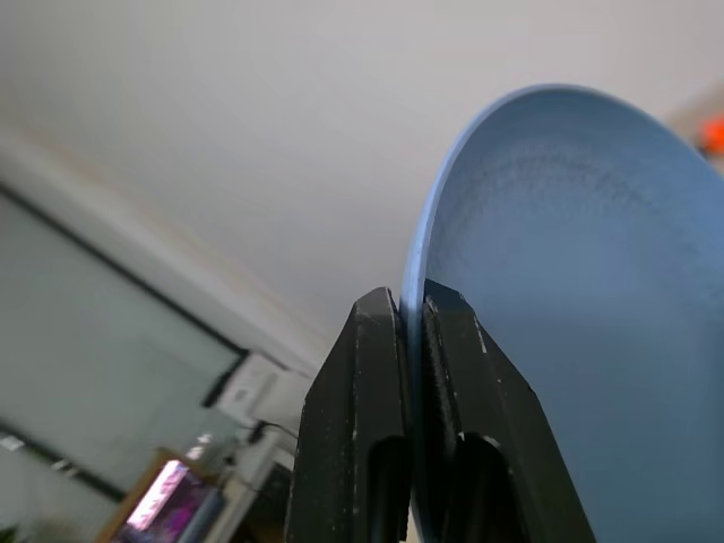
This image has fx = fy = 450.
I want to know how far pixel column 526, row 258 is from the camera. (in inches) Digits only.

5.7

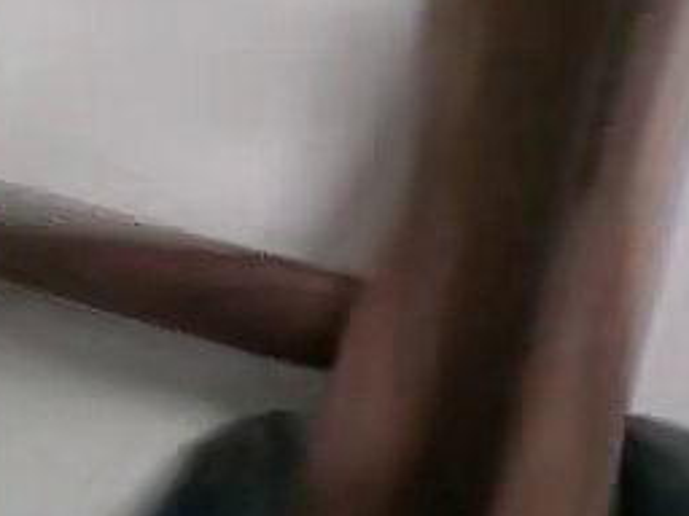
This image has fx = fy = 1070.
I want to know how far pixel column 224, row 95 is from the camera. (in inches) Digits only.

5.3

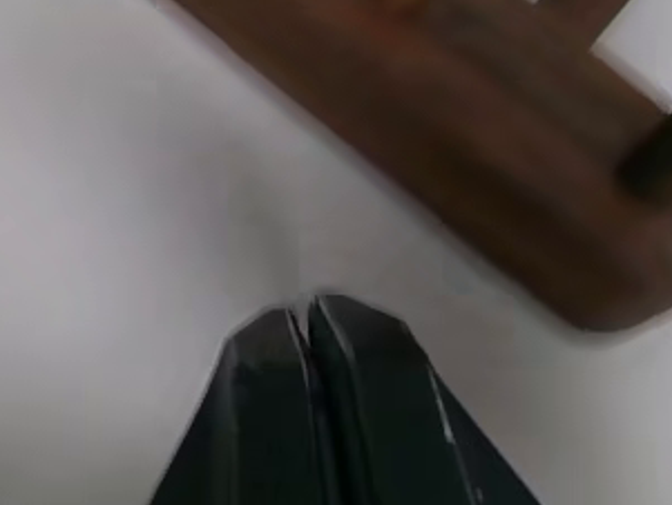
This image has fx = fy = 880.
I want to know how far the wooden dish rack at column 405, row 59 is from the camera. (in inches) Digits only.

4.9

